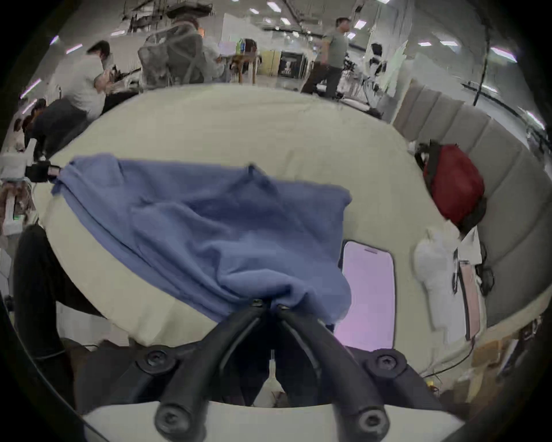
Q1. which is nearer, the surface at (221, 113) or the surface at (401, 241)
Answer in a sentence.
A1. Looking at the surface at (221, 113) and the surface at (401, 241), the camera sits closer to the surface at (401, 241).

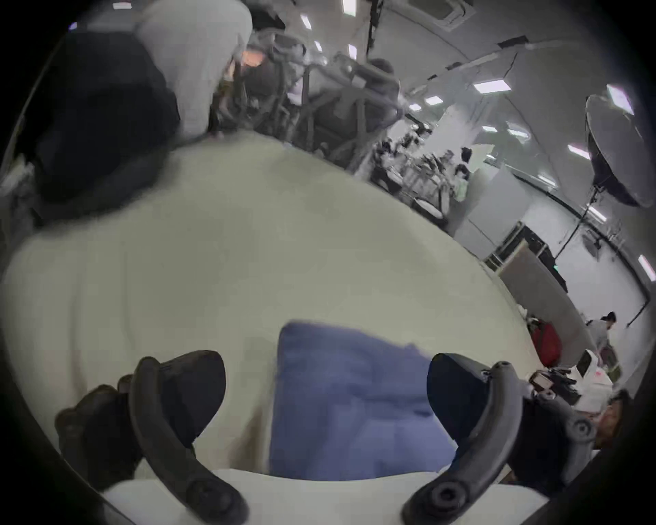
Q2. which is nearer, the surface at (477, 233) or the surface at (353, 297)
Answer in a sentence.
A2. Looking at the surface at (477, 233) and the surface at (353, 297), the camera sits closer to the surface at (353, 297).

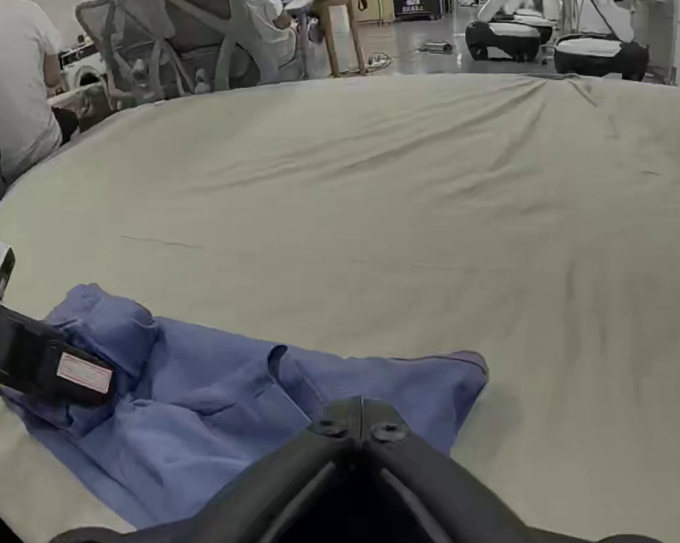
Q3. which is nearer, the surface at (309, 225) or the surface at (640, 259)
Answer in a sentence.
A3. Looking at the surface at (309, 225) and the surface at (640, 259), the camera sits closer to the surface at (640, 259).

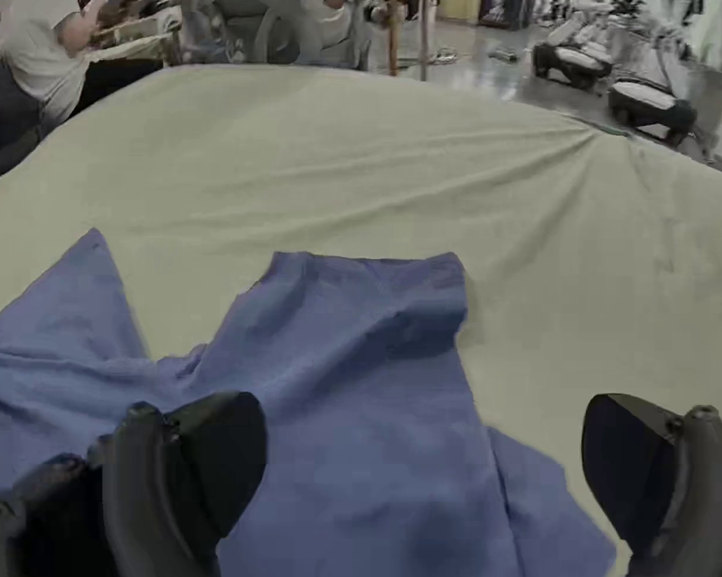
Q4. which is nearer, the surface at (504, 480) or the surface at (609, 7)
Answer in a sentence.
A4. Looking at the surface at (504, 480) and the surface at (609, 7), the camera sits closer to the surface at (504, 480).

